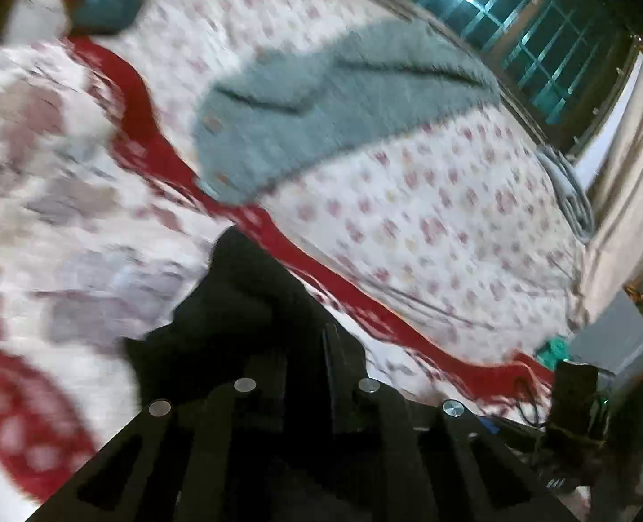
Between point 123,359 and point 184,184, which is nearer the lens?
[A] point 123,359
[B] point 184,184

[A]

Okay, how far behind point 102,253 does point 187,58 sit?
[A] 116.9 centimeters
[B] 22.0 centimeters
[C] 67.0 centimeters
[D] 38.4 centimeters

[B]

Find the depth of point 516,396.
[A] 25.7 centimeters
[B] 48.0 centimeters

[B]

How far away from the viewer does point 353,211 sit?
[A] 34.9 centimeters
[B] 50.9 centimeters
[C] 24.0 centimeters

[B]

